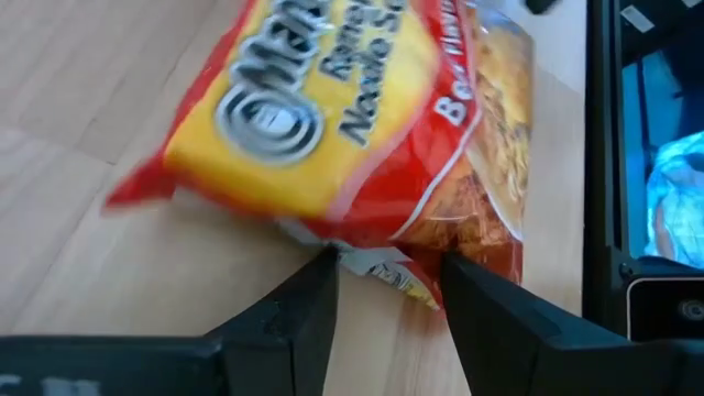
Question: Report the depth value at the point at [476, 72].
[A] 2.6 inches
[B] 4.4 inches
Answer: [B]

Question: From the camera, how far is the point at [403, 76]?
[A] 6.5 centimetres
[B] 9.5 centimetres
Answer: [B]

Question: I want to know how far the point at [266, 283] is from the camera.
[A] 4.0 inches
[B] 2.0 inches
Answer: [A]

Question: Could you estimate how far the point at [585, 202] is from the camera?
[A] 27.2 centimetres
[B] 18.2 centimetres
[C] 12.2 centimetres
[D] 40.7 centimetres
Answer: [B]

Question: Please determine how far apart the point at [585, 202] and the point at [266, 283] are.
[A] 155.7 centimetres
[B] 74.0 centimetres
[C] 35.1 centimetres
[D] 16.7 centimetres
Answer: [D]

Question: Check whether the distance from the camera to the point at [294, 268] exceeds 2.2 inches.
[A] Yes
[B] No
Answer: [A]

